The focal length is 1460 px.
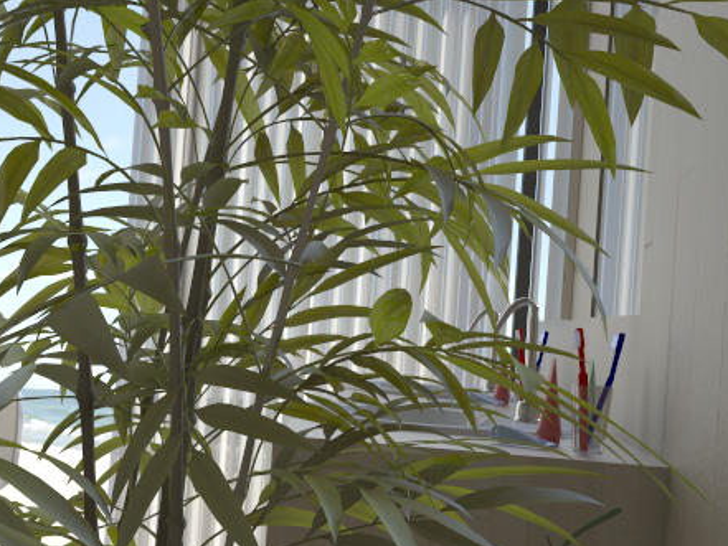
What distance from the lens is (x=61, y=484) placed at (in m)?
14.8

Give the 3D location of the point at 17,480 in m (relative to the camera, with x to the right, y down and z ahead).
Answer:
(-0.19, 0.11, 0.78)

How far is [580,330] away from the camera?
2.12 m

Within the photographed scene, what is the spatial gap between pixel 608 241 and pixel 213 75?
206cm

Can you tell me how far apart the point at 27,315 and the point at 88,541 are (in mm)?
157

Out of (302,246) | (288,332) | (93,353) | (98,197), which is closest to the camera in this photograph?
(93,353)

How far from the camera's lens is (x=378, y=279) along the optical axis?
14.9ft

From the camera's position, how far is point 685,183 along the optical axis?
2044mm

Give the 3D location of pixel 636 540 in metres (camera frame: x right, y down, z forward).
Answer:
(0.36, 0.36, 2.01)

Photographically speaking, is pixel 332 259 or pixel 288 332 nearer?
pixel 332 259

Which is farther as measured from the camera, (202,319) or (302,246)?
(202,319)

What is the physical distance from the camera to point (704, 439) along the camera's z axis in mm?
1800

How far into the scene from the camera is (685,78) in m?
2.10

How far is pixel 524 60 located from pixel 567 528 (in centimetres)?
123

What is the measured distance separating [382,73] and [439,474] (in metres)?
0.43

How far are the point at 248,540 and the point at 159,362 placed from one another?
32cm

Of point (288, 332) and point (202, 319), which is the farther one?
point (288, 332)

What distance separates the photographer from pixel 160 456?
795mm

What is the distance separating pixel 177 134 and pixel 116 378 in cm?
356

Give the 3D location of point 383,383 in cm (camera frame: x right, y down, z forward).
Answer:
(5, 30, 400)

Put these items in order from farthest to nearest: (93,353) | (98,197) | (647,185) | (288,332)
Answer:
(98,197) > (288,332) > (647,185) > (93,353)

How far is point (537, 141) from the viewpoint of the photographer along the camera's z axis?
0.97 meters

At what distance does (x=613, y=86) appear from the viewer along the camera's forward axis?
2952 millimetres
